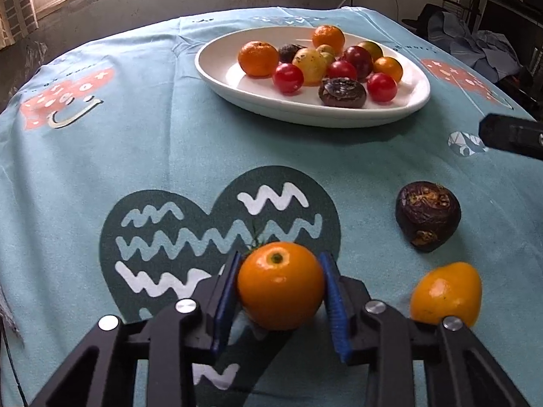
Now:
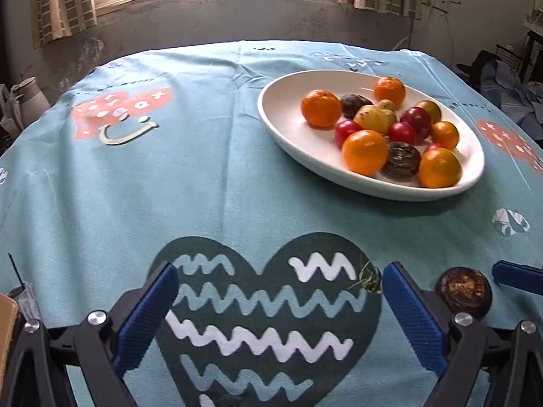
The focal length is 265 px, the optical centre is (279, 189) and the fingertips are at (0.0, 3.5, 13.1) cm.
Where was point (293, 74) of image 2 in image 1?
[230, 34]
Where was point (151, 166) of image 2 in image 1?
[97, 137]
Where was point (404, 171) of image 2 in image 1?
[348, 102]
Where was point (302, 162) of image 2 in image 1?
[243, 105]
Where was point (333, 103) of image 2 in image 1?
[269, 51]
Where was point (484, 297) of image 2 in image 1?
[451, 207]
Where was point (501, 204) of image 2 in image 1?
[455, 128]
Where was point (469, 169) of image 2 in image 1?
[415, 95]
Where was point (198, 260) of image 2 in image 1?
[147, 211]
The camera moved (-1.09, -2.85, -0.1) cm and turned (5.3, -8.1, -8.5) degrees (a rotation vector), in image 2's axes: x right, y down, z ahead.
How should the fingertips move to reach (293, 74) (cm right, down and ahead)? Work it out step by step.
Match in image 1: (230, 34)
Lens distortion: too large to triangulate
Depth ≈ 32.0 cm
Right of the camera ≈ 1.8 cm
Down from the camera ≈ -14.9 cm
From the fingertips = (right, down, depth) − fingertips = (1.8, -14.9, 32.0) − (0.0, 3.5, 13.1) = (1.8, -18.4, 18.9) cm
Would the fingertips close on that exact spot? no
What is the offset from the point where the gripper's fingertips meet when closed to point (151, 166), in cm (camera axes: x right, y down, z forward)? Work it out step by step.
Match in image 1: (97, 137)
Lens distortion: too large to triangulate
Depth ≈ 22.0 cm
Right of the camera ≈ -11.6 cm
Down from the camera ≈ -2.1 cm
From the fingertips = (right, down, depth) − fingertips = (-11.6, -2.1, 22.0) − (0.0, 3.5, 13.1) = (-11.6, -5.6, 8.9) cm
Would the fingertips close on that exact spot? no
